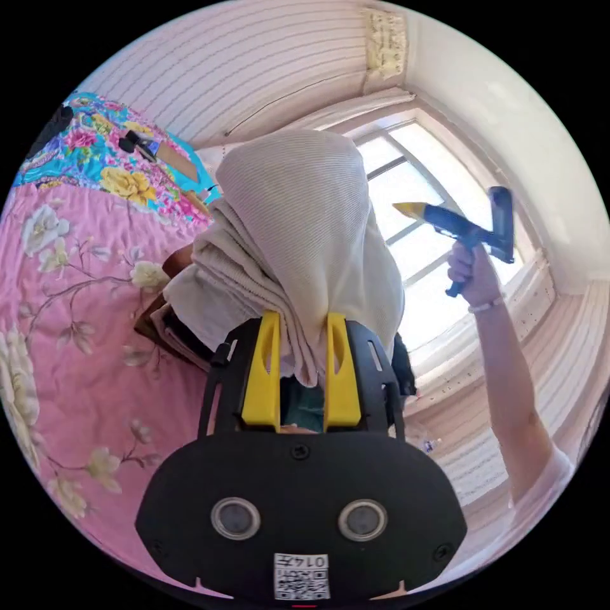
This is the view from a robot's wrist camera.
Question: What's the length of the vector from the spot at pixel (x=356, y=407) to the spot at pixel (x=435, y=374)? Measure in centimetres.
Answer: 138.1 centimetres

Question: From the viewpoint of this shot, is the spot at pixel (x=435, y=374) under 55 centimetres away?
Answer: no

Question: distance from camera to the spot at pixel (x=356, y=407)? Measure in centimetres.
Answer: 6.4 centimetres

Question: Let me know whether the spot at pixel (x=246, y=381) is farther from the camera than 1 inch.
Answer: yes

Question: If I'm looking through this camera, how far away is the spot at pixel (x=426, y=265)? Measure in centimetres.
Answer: 133.9 centimetres

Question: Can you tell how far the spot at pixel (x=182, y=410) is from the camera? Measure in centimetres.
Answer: 21.9 centimetres

